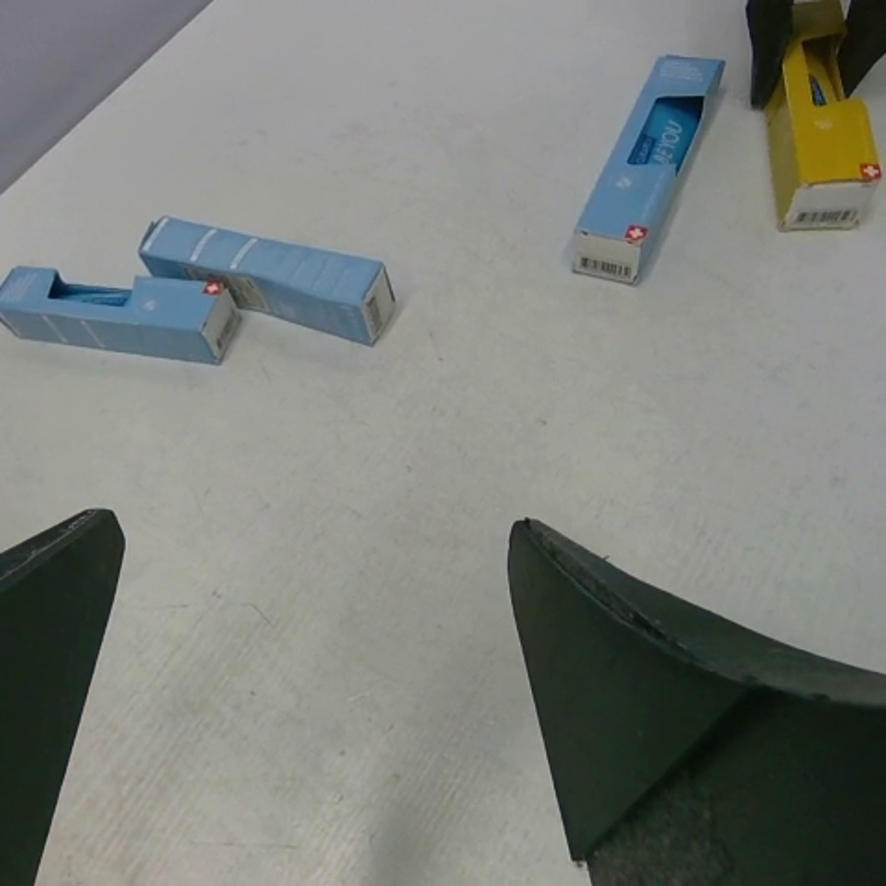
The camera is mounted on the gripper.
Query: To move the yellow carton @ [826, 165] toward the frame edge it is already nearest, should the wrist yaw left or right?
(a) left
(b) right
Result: (a) left
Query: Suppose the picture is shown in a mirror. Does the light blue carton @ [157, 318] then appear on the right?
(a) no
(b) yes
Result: (b) yes
